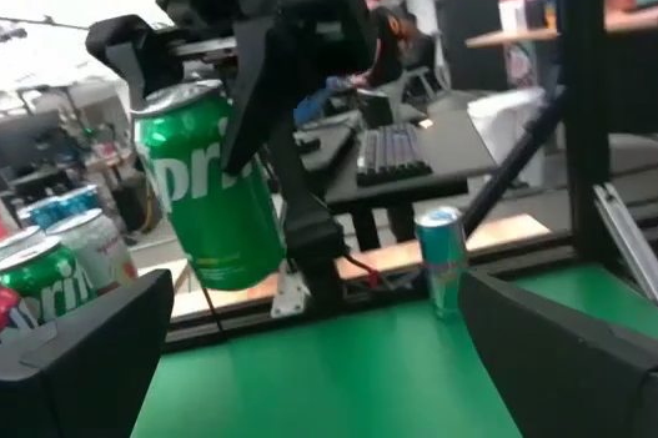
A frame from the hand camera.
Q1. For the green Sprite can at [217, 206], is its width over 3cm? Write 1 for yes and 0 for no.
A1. 1

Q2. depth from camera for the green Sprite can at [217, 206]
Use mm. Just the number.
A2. 227

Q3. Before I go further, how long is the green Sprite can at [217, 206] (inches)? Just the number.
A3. 5.0

